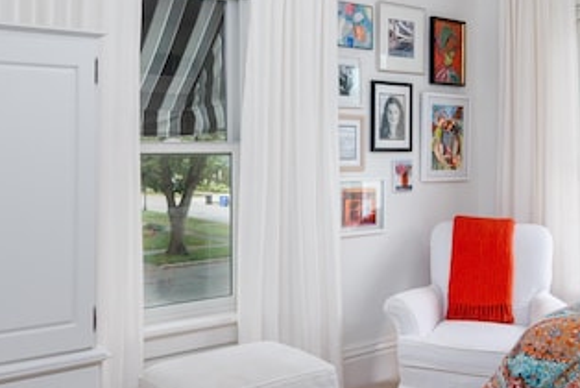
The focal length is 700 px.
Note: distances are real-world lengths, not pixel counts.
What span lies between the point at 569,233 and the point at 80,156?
278 centimetres

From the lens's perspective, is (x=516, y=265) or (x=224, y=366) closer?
(x=224, y=366)

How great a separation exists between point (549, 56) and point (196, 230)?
2189 mm

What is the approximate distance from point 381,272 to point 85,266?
7.01 ft

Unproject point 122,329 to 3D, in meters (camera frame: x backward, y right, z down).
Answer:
(-3.00, -0.72, 0.58)

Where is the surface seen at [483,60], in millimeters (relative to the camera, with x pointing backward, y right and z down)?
(-4463, 1219, -845)

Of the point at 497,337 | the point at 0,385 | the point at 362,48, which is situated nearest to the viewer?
the point at 0,385

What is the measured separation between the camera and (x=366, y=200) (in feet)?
13.0

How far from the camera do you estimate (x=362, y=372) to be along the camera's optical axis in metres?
3.97

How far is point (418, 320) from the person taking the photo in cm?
341

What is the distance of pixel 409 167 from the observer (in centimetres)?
418

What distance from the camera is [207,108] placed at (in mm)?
3465

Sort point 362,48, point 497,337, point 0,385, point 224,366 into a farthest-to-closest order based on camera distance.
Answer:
point 362,48 → point 497,337 → point 224,366 → point 0,385

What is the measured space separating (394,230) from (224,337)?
49.5 inches

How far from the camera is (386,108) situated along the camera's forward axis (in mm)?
4051

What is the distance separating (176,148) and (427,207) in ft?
5.60

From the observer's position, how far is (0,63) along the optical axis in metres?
2.14

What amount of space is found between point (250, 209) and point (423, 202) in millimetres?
1345

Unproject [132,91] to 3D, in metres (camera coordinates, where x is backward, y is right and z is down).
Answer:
(-2.99, -0.67, -0.44)

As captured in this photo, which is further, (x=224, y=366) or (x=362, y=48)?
(x=362, y=48)

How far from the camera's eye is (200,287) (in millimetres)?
3492

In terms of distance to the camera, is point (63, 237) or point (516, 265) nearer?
point (63, 237)

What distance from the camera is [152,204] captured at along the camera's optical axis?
3307mm
